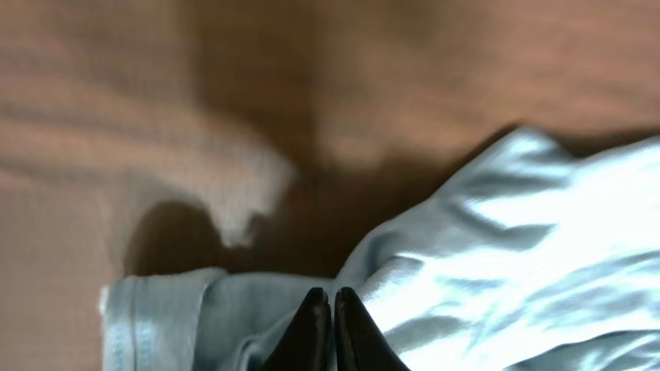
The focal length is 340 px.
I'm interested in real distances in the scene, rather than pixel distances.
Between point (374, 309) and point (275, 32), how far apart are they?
0.113m

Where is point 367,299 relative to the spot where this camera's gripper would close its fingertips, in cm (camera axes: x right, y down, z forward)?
(1.5, 1.2, 4.1)

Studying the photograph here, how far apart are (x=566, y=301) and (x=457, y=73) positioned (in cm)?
14.2

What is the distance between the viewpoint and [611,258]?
0.574ft

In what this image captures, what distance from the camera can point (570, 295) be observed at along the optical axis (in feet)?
0.584

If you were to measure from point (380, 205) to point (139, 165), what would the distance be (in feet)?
0.297

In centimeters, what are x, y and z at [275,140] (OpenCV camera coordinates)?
(-2.1, -1.6, 12.1)

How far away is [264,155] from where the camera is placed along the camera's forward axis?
0.122 metres

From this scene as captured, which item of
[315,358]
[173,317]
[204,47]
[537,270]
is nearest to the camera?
[315,358]

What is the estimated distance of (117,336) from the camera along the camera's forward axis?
12.6 cm

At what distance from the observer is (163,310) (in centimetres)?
12.8

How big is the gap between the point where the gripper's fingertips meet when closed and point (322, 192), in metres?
0.048

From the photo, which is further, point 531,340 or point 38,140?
point 531,340

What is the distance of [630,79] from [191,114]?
17.5 cm

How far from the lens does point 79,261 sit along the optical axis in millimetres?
123

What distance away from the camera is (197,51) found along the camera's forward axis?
0.348 feet

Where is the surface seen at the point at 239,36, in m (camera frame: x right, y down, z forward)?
(-0.030, -0.048, 0.107)

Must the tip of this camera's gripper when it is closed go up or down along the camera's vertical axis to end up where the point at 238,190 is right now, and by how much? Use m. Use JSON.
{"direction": "up", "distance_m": 0.032}

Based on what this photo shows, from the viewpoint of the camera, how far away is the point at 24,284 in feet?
0.402

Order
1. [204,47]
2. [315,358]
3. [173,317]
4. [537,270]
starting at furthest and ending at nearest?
1. [537,270]
2. [173,317]
3. [204,47]
4. [315,358]

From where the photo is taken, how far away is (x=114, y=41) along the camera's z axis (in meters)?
0.101

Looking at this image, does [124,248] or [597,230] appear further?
[597,230]

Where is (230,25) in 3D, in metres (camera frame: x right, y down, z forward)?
(-0.032, -0.051, 0.105)

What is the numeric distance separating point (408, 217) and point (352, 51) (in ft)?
0.219

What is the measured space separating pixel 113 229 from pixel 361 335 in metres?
0.103

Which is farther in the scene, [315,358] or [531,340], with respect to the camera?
[531,340]

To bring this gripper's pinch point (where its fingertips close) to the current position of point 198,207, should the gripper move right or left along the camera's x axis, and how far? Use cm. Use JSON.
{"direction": "left", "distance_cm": 4.9}
